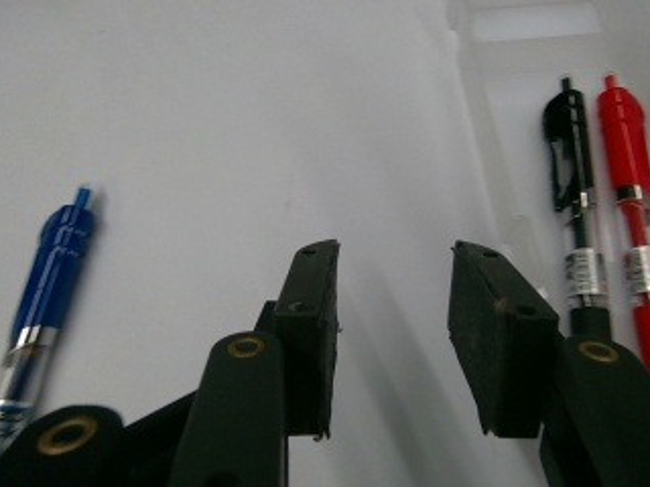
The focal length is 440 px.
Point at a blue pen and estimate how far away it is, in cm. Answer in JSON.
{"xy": [66, 234], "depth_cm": 15.3}
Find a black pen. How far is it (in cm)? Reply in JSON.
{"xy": [565, 120], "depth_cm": 16.5}
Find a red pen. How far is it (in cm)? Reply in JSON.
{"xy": [622, 114], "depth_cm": 16.4}
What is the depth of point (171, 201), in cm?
16.7
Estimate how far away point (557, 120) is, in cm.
16.6
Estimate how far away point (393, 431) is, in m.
0.135
